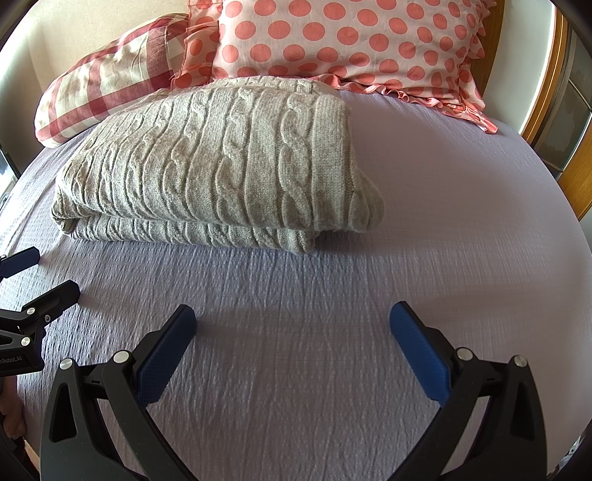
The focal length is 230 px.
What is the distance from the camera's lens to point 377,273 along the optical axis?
0.421 feet

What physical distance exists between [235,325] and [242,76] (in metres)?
0.33

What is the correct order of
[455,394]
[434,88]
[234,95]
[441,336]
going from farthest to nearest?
1. [434,88]
2. [234,95]
3. [441,336]
4. [455,394]

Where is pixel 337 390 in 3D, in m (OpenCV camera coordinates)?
(0.020, 0.070, 0.092)

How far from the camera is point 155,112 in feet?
0.34

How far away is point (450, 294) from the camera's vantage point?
0.12 m

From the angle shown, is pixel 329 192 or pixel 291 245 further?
pixel 291 245

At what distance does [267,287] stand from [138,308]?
3.11 inches

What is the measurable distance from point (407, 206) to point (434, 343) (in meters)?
0.11

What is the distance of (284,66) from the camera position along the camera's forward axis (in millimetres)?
261

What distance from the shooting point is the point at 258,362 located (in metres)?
0.10

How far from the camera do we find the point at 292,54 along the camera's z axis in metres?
0.24

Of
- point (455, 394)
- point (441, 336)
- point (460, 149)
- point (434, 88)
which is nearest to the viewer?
point (455, 394)

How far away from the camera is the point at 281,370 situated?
98mm

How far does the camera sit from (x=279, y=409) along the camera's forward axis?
87mm

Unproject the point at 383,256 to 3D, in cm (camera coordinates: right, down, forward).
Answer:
(5.3, 1.0, 13.5)

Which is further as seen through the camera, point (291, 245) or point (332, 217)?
point (291, 245)

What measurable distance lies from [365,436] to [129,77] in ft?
1.53

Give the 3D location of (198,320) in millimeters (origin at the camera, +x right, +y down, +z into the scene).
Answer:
(-53, 43, 114)

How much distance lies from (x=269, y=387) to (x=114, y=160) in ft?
0.46

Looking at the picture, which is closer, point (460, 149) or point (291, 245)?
point (291, 245)

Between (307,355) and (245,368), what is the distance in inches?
1.20

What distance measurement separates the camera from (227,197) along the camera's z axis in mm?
92
